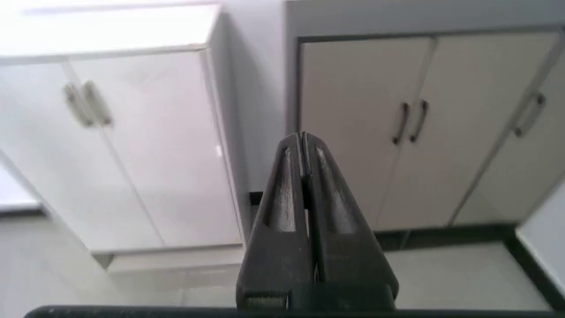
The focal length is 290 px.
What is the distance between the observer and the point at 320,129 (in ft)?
2.357

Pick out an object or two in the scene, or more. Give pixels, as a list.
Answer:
- dark cabinet (354,115)

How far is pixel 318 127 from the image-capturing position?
2.342 feet
